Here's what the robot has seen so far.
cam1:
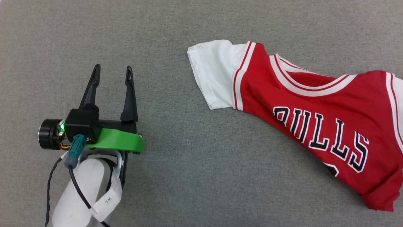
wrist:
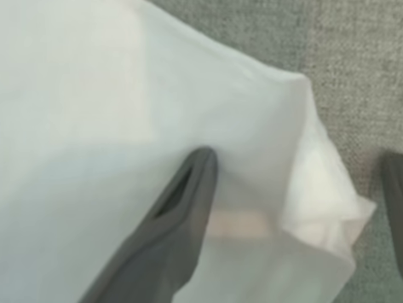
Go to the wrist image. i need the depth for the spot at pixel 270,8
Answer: About 8.3 cm.
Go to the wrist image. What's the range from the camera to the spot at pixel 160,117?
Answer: About 9.0 cm.
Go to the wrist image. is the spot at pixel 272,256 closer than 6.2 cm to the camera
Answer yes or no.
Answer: No.
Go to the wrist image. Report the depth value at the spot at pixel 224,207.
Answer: About 9.6 cm.
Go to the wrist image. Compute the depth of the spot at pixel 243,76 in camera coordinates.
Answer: About 8.6 cm.
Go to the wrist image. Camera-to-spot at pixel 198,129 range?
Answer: About 9.1 cm.
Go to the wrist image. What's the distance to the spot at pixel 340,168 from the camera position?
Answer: About 8.9 cm.
